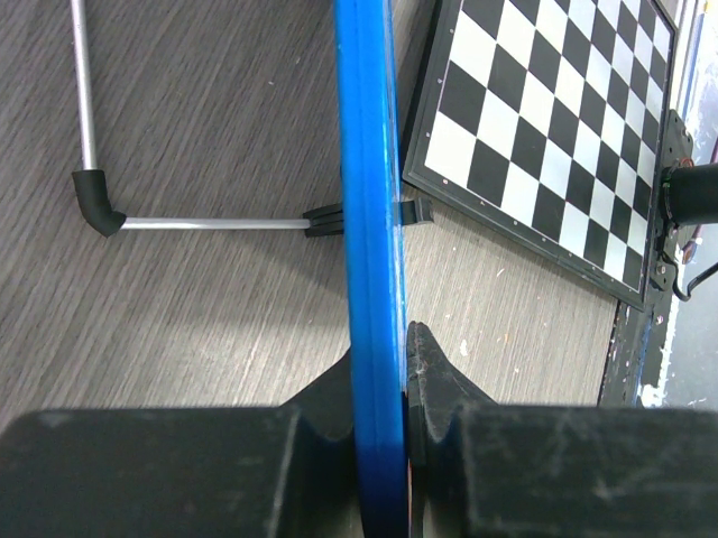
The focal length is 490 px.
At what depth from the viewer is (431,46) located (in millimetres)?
283

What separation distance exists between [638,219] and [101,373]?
44.3cm

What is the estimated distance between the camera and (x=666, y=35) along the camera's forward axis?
18.88 inches

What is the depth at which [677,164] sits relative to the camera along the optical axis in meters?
0.500

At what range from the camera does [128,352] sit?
209mm

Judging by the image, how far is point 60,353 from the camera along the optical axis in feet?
0.640

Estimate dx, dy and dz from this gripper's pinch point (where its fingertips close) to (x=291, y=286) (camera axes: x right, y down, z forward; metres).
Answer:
(-0.045, -0.010, 0.102)

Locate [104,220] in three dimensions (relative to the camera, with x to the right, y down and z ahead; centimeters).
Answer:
(-9.9, -1.9, 19.8)

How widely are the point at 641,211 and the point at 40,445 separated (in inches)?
19.68

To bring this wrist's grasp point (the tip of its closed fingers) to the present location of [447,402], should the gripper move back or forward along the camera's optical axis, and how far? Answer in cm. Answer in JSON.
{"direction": "back", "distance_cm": 7.0}

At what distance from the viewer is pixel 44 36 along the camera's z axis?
193 mm

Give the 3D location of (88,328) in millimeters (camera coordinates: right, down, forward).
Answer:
(-106, 24, 201)

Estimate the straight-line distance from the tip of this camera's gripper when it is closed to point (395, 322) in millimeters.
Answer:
86

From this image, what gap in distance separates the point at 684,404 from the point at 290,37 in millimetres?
581

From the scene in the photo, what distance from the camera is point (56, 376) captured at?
0.638 ft

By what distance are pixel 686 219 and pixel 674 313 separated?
4.57 inches

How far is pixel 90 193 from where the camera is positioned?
0.638 ft

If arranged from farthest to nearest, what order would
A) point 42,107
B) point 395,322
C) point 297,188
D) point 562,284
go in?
point 562,284, point 297,188, point 42,107, point 395,322

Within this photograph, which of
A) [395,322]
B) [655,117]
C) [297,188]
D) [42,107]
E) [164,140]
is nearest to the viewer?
[395,322]

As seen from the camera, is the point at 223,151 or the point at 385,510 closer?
the point at 385,510

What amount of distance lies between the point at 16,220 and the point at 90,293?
0.118 ft

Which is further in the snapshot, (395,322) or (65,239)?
(65,239)

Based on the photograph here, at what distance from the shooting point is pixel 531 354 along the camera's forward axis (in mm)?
369

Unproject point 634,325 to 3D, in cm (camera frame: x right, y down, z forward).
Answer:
(27.9, 5.7, 46.6)

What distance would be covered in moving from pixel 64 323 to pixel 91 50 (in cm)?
10.8

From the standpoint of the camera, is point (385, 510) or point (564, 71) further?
point (564, 71)

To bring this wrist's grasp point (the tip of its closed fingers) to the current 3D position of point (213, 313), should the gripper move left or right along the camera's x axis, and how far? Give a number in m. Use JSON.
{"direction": "left", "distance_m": 0.077}
